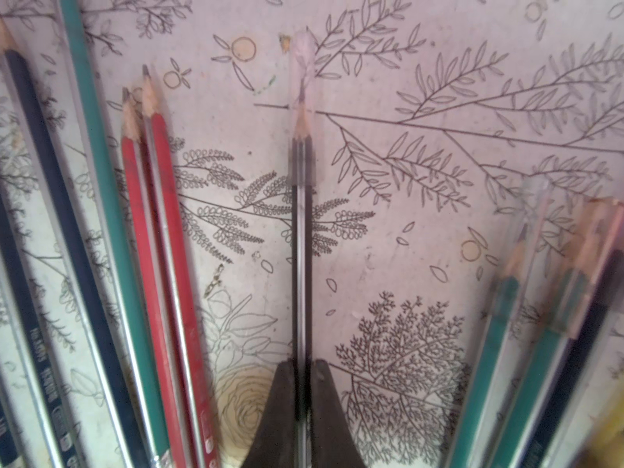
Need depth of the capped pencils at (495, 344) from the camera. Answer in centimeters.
9.6 centimeters

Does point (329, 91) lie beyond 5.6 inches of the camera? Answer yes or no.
no

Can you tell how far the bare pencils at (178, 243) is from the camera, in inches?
3.6 inches

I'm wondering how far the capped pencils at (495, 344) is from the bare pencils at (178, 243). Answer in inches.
4.6 inches

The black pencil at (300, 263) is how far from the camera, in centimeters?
9.4 centimeters

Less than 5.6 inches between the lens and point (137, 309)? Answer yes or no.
yes

